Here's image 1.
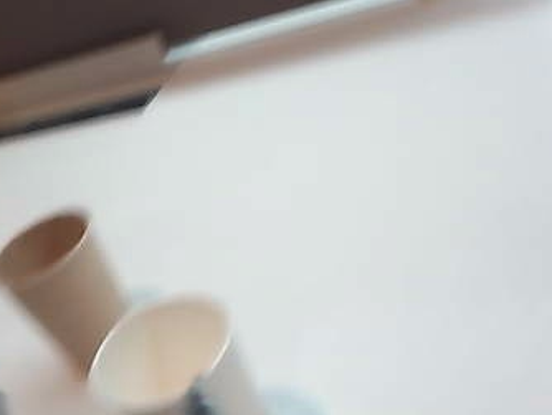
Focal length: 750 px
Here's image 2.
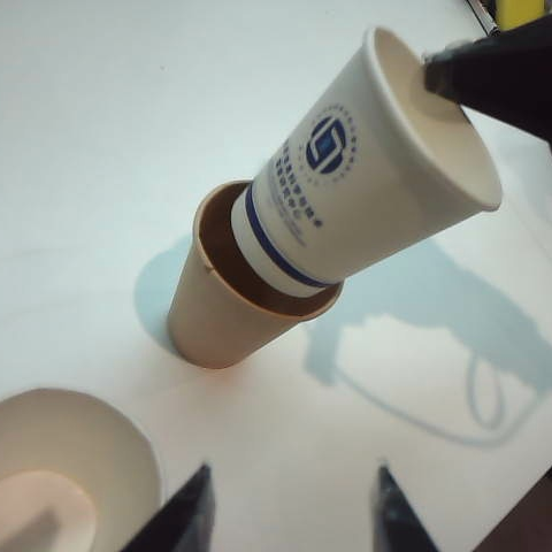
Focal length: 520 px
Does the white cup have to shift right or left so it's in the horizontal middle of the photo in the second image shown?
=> left
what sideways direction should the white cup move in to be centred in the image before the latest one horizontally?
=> right
